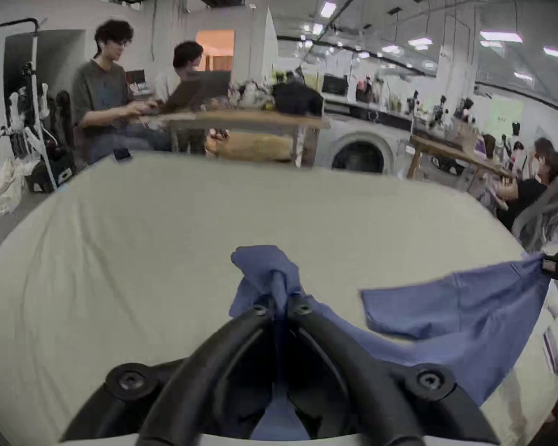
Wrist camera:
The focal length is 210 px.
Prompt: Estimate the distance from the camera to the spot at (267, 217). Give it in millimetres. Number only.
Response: 536

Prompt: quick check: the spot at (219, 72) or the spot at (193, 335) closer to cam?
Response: spot at (193, 335)

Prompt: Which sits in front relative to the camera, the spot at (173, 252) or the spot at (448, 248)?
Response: spot at (173, 252)

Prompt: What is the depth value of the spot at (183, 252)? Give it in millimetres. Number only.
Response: 398

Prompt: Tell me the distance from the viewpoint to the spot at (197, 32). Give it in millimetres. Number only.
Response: 3717

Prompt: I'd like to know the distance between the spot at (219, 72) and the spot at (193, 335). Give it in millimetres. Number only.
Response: 1341

